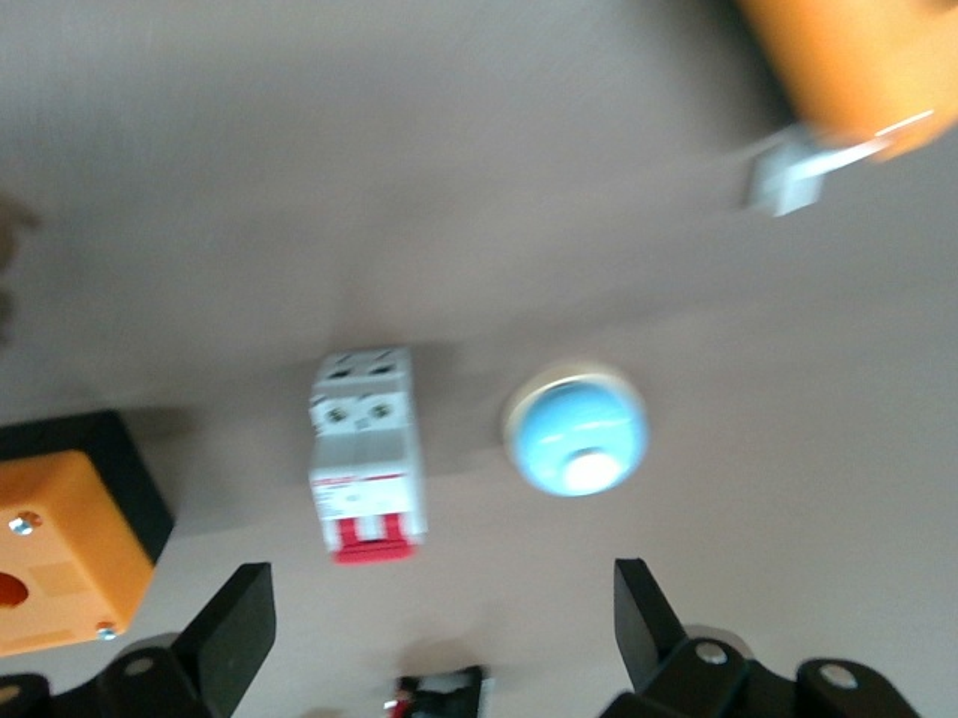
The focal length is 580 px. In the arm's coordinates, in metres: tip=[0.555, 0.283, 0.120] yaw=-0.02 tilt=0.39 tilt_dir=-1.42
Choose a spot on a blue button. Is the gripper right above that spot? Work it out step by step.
Blue button: pixel (577, 433)
Spot straight below the gripper: (437, 364)
Gap right in the image ≈ 0.059 m
Gap up in the image ≈ -0.019 m
Image right, in the arm's axes = (cos(yaw), sin(yaw)) = (cos(-0.02), sin(-0.02)) = (1.000, -0.020)
Image up, in the arm's axes = (-sin(yaw), cos(yaw)) = (0.020, 1.000)
Move = gap right * image right + gap up * image up = 0.059 * (1.000, -0.020) + (-0.019) * (0.020, 1.000) = (0.059, -0.020) m
Target = tip + move = (0.555, 0.283) + (0.059, -0.020) = (0.614, 0.263) m
Length of the move = sqrt(0.059^2 + (-0.020)^2) = 0.062 m
Lined up (within 0.02 m)? 0.062 >= 0.02, so no
